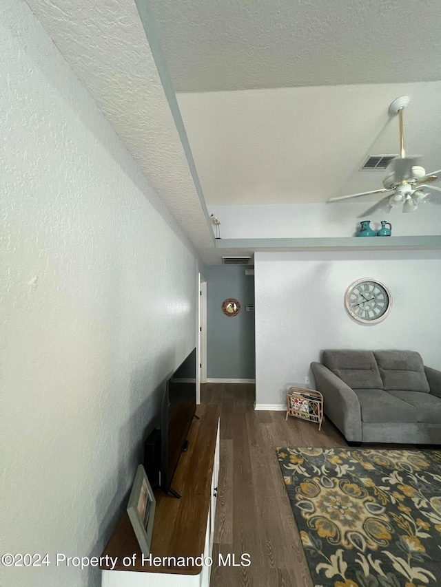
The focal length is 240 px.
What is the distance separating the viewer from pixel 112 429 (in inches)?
40.1

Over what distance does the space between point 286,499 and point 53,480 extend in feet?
6.33

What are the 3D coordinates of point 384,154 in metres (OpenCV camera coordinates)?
(1.63, -1.39, 2.35)

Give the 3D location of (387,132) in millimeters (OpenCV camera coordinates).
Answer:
(1454, -1403, 2047)

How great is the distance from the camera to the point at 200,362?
181 inches

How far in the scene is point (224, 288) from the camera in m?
4.80

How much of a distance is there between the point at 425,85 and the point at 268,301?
269 cm

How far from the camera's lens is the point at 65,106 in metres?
0.74

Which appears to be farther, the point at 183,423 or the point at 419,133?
the point at 419,133

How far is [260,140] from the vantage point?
7.09ft

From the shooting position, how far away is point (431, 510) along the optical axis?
5.87 feet

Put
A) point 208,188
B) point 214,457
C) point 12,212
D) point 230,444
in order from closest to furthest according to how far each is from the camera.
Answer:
1. point 12,212
2. point 214,457
3. point 230,444
4. point 208,188

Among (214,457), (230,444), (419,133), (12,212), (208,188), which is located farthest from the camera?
(208,188)

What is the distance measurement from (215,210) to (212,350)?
2690 mm

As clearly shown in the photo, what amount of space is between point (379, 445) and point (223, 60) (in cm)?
382

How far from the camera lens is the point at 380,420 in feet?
8.49

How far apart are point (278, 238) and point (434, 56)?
7.04 feet

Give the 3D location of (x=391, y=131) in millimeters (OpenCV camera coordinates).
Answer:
(1474, -1406, 2033)

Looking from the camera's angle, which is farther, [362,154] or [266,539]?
[362,154]

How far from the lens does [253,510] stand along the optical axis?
1.78 metres

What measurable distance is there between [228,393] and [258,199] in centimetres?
329

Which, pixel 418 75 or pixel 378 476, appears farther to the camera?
pixel 378 476

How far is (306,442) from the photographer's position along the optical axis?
105 inches
